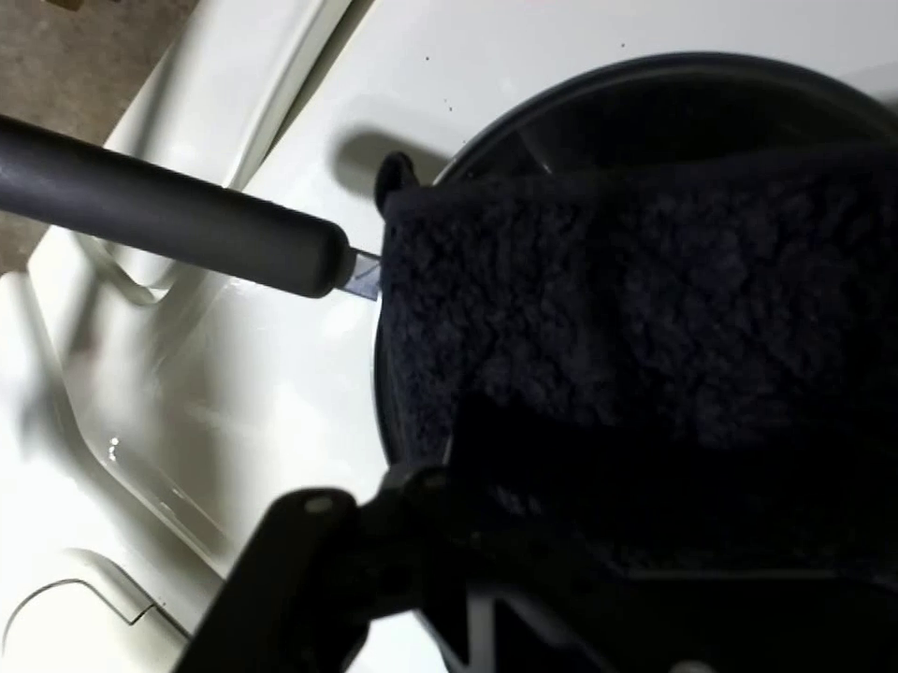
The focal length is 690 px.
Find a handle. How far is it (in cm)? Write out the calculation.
Location: (12, 166)
Edge pixels: (122, 243), (146, 163)
Apparent size = √((146 − 122)² + (243 − 163)²) = 84 px
True size ≈ 2.7 cm
Depth = focal length × true size / apparent size = 690 × 2.7 / 84 = 22.2 cm
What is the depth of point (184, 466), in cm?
38.1
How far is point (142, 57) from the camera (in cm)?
126.5
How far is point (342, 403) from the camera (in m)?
0.36
